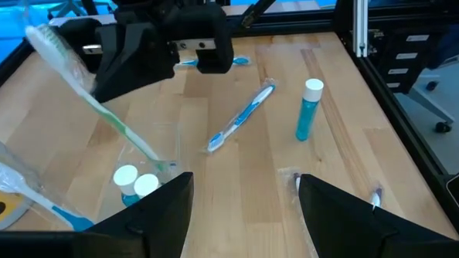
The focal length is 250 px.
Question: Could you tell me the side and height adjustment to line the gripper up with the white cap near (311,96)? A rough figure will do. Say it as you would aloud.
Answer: right: one hundred one millimetres / up: zero millimetres

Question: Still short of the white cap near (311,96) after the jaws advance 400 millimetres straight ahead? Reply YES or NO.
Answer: NO

